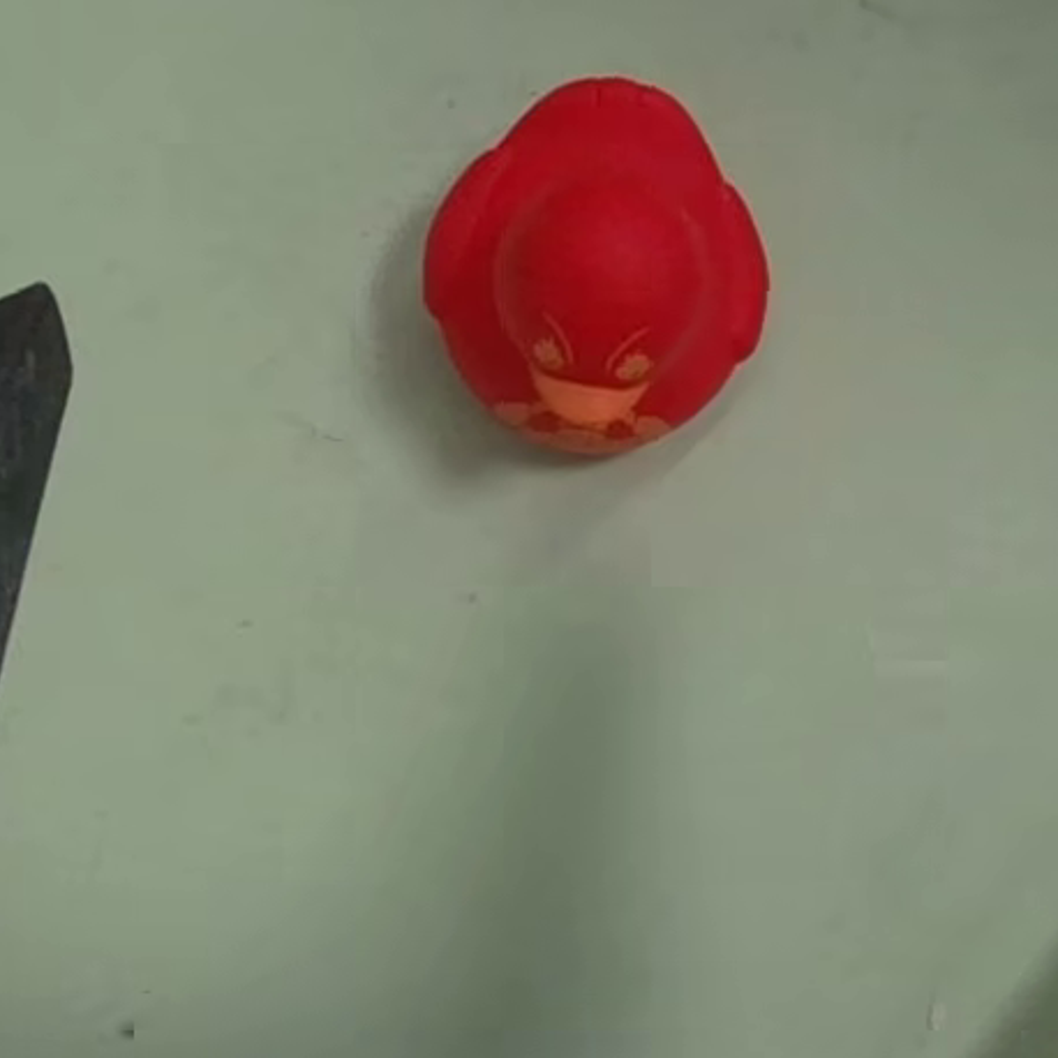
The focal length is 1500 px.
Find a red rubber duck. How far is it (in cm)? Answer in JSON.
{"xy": [597, 264], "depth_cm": 17.4}
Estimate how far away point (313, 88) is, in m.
0.229
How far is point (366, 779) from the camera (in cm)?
19.5
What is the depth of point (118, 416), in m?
0.211
